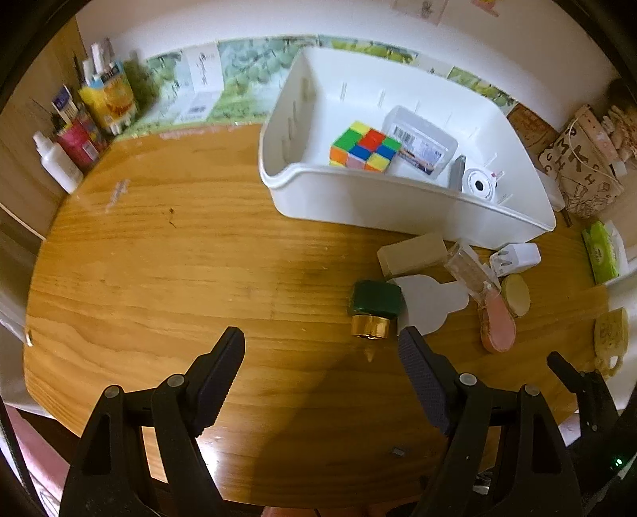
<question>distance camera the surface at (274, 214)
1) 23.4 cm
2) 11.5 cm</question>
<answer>1</answer>
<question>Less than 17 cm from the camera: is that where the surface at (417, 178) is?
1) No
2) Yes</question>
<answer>1</answer>
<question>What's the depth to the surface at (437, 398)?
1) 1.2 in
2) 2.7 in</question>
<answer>2</answer>
